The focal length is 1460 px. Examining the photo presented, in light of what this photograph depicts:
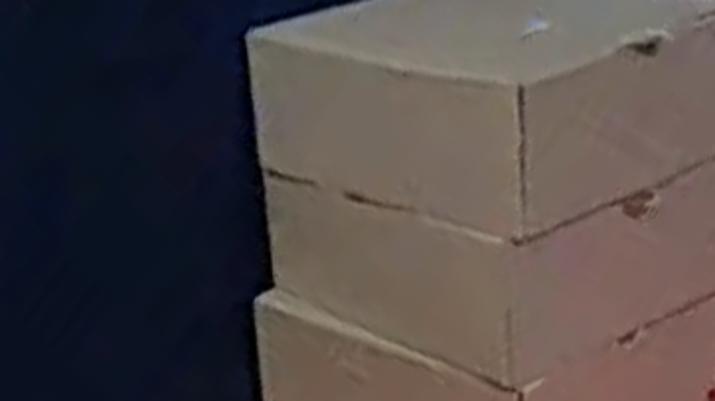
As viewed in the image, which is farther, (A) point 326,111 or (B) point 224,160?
(B) point 224,160

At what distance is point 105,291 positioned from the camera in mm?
1146

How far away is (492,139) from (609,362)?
0.271 meters

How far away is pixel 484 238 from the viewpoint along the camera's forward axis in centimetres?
94.3

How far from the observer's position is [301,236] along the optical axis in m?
1.061

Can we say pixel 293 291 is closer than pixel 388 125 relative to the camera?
No

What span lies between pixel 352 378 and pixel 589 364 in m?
0.176

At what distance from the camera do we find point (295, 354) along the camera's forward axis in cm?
110.7

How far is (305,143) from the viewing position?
101.4cm

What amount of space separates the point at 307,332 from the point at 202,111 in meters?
0.181

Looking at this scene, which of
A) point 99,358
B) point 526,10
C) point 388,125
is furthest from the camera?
point 99,358

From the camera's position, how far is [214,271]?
3.686 ft

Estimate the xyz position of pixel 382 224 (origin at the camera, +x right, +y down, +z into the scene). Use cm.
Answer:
(1.7, 1.6, 100.0)

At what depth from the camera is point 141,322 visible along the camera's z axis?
3.741 ft

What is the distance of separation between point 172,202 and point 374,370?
0.204m

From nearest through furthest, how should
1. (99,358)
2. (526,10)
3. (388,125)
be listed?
1. (388,125)
2. (526,10)
3. (99,358)

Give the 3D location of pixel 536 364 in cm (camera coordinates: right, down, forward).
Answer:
(13.3, 12.2, 108.0)

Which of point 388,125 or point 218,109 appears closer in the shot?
point 388,125

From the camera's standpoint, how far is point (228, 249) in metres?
1.119

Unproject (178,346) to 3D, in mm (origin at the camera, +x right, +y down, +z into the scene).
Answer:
(-140, 114, 1142)

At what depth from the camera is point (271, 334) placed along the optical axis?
1.122 m

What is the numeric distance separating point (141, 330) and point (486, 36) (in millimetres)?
350

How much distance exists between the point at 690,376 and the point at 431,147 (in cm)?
30.3
